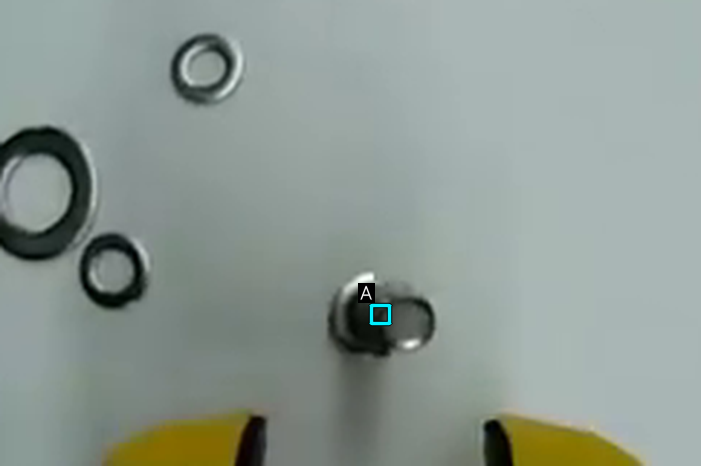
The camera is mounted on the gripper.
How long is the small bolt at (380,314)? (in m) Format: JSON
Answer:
{"value_m": 0.025}
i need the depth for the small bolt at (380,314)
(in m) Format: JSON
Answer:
{"value_m": 0.143}
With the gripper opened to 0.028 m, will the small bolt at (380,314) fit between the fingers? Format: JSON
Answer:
{"value": true}
